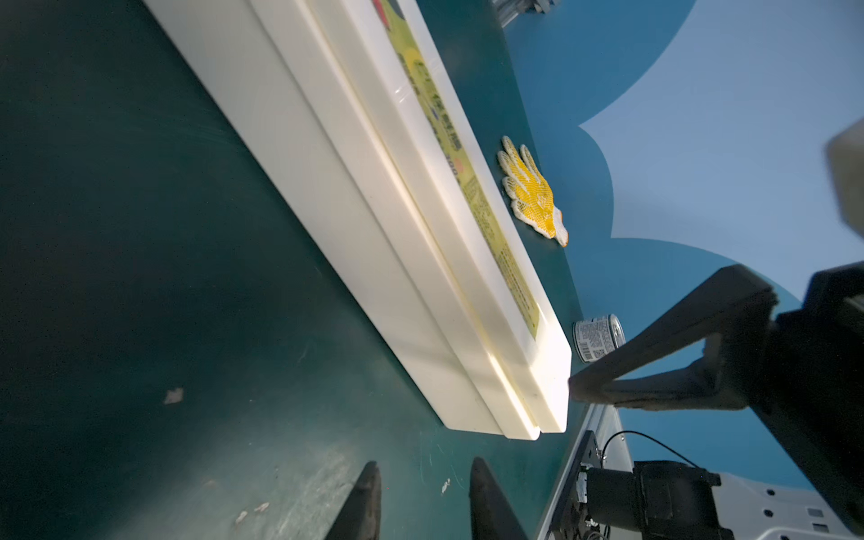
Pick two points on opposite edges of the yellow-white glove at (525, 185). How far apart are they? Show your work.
Real size ≈ 16.2 cm
Edge pixels: (504, 136), (548, 238)
Size in pixels = sqrt((548 - 504)^2 + (238 - 136)^2) = 111 px
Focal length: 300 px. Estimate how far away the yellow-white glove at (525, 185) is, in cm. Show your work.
Depth = focal length * real size / size in pixels = 300 * 16.2 / 111 = 43.8 cm
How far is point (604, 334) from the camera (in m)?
0.487
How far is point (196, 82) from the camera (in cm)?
15.6
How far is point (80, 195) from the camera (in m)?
0.118
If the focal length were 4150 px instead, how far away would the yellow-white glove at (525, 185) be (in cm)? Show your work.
Depth = focal length * real size / size in pixels = 4150 * 16.2 / 111 = 605.7 cm
